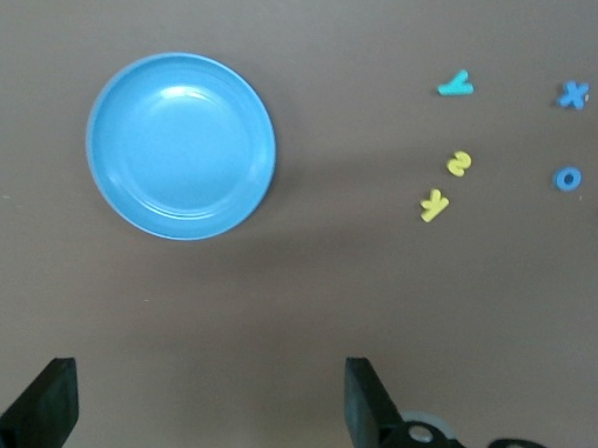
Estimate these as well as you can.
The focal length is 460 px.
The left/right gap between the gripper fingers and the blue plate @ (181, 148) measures 55 mm to the left.
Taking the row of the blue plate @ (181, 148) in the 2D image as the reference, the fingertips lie below it.
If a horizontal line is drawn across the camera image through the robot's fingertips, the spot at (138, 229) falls above it.
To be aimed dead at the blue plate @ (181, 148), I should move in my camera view up.
